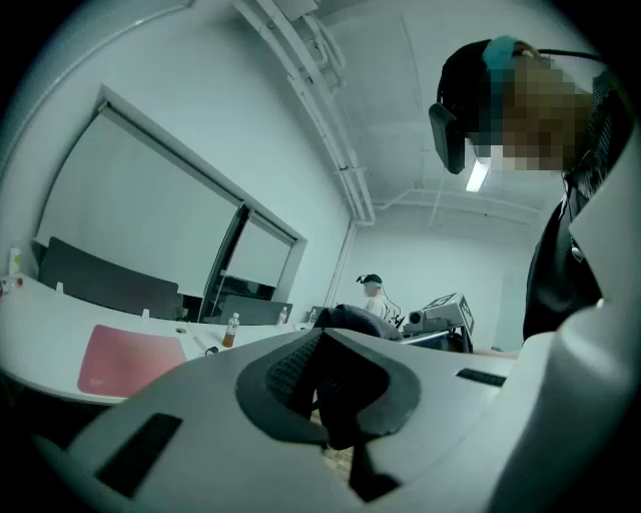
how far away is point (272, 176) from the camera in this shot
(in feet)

Approx. 4.0 feet.

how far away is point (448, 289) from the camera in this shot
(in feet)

Approx. 6.5 feet.

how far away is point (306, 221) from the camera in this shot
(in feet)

Approx. 5.7 feet.

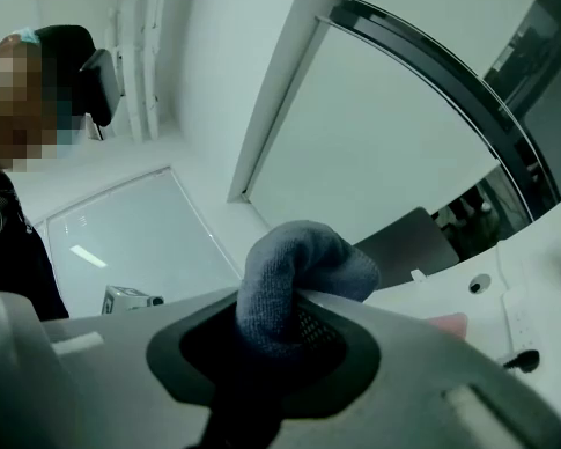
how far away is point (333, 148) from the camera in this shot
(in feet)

Approx. 2.4 feet.

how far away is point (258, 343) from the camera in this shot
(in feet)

Approx. 0.3 feet.

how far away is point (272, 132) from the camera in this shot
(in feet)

Approx. 3.0 feet.

